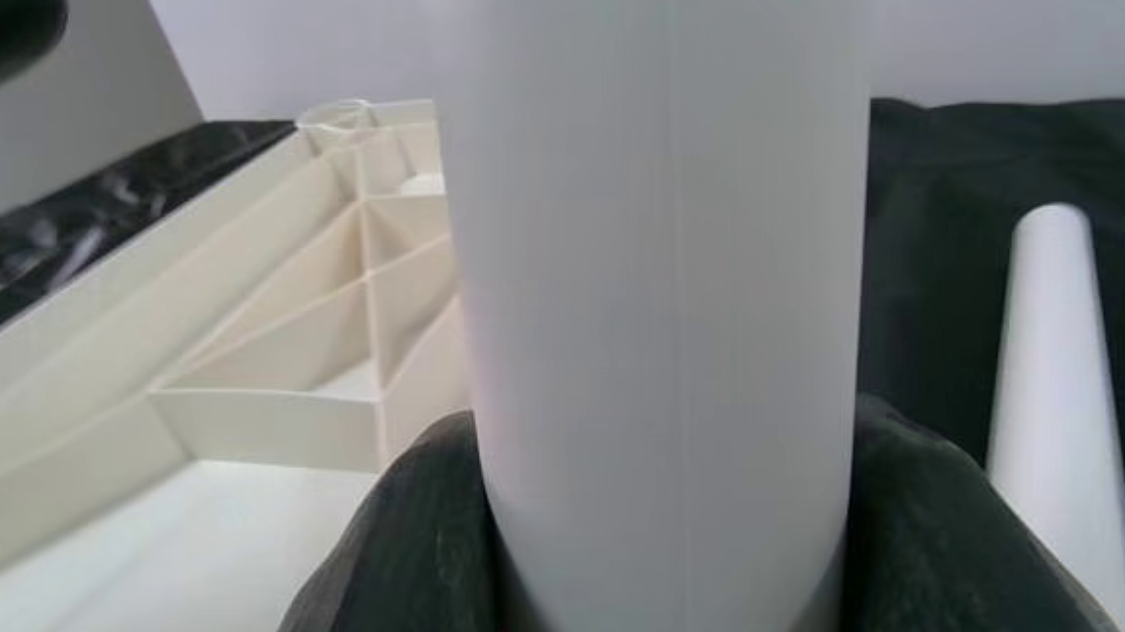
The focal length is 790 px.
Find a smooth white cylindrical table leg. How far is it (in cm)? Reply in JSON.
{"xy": [652, 65], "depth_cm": 5.6}
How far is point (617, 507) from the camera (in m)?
0.064
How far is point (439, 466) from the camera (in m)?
0.073
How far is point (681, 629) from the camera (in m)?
0.067
